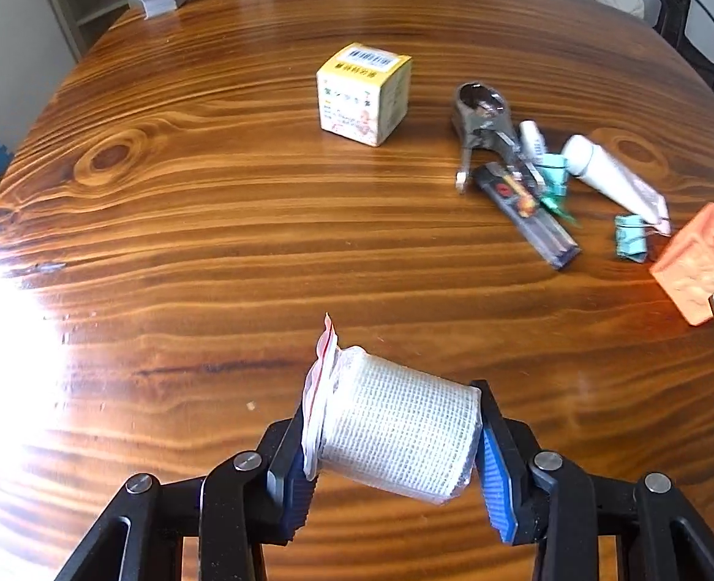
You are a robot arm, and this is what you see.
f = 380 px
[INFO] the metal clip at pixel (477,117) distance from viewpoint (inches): 8.7
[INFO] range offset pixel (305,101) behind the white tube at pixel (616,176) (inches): 2.1
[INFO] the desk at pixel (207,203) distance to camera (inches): 8.6
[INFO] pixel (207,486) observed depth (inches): 2.7
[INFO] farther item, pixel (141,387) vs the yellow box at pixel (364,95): yellow box at pixel (364,95)
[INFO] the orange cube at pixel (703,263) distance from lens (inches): 6.0
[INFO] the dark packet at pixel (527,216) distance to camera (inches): 8.0
